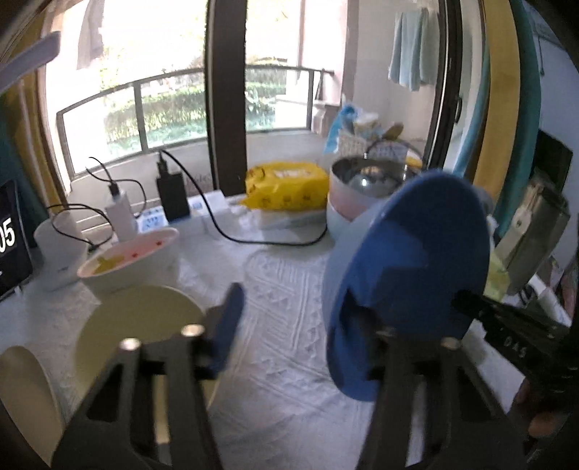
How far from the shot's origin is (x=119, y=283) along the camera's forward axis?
135 millimetres

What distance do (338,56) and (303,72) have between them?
382mm

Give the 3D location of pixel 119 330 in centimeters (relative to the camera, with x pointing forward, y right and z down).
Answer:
(12.8, -13.5, 7.8)

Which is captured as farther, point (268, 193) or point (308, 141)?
point (308, 141)

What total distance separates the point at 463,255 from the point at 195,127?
6.350 ft

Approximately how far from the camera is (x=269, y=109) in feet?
5.92

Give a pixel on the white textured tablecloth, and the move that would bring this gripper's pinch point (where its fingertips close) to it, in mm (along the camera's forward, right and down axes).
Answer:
[282, 296], offset (93, -5, 30)

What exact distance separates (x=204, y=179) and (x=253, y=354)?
174.5 cm

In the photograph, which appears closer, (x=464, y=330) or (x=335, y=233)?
(x=464, y=330)

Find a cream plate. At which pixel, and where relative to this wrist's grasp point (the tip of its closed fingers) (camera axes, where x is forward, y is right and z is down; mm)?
(137, 325), offset (8, -122, 40)

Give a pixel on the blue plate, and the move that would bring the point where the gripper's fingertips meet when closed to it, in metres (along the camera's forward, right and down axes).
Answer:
[409,274], offset (0.042, 0.108, 0.001)

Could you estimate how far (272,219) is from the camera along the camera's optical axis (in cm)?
30.4

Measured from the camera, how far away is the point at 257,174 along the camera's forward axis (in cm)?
30.9

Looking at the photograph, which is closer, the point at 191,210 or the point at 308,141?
the point at 191,210

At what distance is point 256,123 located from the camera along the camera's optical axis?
1.83 metres

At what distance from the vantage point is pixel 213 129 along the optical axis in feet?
1.24

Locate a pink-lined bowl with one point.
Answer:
(131, 258)

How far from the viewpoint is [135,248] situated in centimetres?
21.2

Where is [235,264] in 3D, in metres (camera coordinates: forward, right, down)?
(0.257, -0.061, 0.036)

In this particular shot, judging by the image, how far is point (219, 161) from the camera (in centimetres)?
41.2

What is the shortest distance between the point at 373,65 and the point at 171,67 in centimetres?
185.8
